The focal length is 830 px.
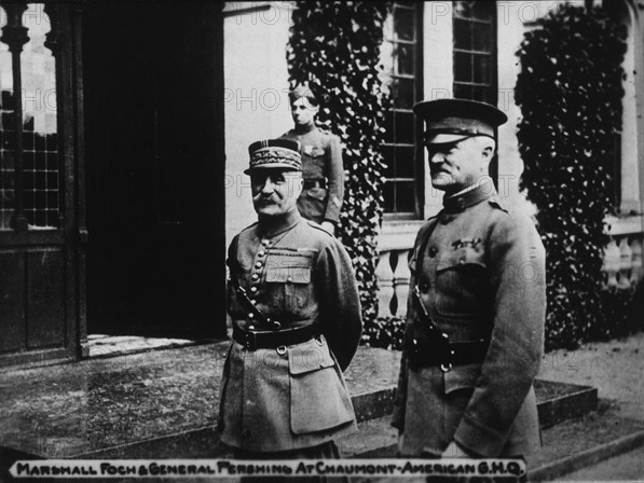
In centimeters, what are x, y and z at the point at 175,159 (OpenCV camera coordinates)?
(-114, -64, 644)

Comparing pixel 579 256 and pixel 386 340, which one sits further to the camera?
pixel 579 256

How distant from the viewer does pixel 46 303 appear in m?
5.54

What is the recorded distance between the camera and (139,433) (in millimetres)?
3974

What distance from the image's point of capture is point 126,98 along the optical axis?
21.6 ft

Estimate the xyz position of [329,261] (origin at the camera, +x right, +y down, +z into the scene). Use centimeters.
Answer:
(3, 8, 321)

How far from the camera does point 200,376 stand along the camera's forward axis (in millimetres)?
5214

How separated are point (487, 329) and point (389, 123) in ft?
17.8

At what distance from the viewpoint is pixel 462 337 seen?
9.00ft

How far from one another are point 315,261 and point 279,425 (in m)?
0.63

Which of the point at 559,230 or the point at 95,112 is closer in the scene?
the point at 95,112

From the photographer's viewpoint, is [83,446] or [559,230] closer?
[83,446]

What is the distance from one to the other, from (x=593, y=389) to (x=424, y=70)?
12.6 ft

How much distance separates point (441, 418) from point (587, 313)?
650cm

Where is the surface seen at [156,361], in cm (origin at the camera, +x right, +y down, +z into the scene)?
(-113, 83, 568)

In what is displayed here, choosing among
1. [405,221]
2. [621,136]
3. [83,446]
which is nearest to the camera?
[83,446]

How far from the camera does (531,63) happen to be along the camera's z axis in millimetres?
8900

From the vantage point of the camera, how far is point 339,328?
3.29 meters

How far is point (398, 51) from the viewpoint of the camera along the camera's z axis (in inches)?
324

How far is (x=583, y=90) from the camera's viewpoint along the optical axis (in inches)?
358

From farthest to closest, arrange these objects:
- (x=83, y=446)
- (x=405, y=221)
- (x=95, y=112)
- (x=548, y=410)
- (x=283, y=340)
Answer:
(x=405, y=221) → (x=95, y=112) → (x=548, y=410) → (x=83, y=446) → (x=283, y=340)

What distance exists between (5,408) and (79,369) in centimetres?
109

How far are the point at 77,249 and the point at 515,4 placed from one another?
520 cm
